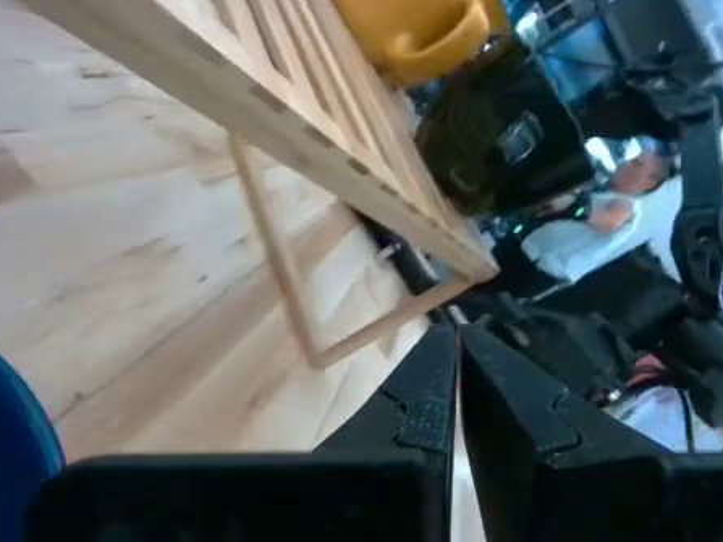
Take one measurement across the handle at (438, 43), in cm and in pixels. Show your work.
Actual size ≈ 7.2 cm
Edge pixels: (394, 73), (485, 12)
Apparent size = √((485 − 394)² + (73 − 12)²) = 110 px
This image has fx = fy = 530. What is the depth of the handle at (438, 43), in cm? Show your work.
Distance = focal length × actual size / apparent size = 530 × 7.2 / 110 = 34.7 cm
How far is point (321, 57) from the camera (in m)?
0.24
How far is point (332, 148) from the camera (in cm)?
18.4
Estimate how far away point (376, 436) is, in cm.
6.2
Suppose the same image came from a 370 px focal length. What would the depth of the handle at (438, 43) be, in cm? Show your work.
Distance = focal length × actual size / apparent size = 370 × 7.2 / 110 = 24.2 cm
